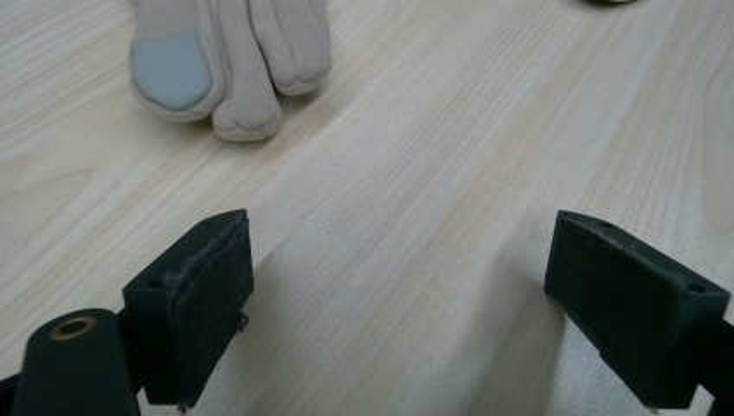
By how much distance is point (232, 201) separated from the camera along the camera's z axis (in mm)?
116

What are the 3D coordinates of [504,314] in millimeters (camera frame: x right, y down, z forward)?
(37, 28, 100)

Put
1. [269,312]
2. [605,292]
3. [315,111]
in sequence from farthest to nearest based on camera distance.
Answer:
[315,111] → [269,312] → [605,292]

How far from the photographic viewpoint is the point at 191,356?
64 millimetres

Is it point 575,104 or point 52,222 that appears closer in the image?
point 52,222

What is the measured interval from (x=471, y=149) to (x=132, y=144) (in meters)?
0.113

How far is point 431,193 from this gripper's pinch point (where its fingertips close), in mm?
17

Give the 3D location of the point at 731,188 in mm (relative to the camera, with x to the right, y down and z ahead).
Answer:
(116, -6, 118)

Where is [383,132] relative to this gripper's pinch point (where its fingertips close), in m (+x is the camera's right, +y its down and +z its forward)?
(-0.004, -0.033, 0.015)

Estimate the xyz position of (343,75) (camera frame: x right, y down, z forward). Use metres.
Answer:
(-0.009, -0.050, 0.141)

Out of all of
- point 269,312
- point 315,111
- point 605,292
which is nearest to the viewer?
point 605,292

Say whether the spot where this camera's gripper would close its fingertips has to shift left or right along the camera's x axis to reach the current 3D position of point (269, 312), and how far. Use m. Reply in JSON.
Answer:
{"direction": "left", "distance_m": 0.036}

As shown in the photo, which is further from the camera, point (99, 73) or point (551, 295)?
point (99, 73)

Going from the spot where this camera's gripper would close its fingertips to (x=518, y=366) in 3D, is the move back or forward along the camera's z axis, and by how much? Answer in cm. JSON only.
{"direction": "back", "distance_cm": 1.9}

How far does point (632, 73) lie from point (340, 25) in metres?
0.116

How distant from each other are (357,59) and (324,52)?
0.078 feet

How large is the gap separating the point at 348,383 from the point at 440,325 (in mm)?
28

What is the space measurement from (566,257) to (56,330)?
3.76 inches

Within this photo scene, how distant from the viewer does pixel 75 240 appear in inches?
4.29

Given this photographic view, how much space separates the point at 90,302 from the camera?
0.330 feet

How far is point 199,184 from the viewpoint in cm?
11.8

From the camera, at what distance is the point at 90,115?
5.15 inches

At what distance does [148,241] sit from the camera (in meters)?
0.109

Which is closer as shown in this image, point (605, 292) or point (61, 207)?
point (605, 292)

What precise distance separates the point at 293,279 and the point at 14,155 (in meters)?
0.104

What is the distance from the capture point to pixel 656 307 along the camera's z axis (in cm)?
6.3

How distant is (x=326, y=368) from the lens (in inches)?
3.71
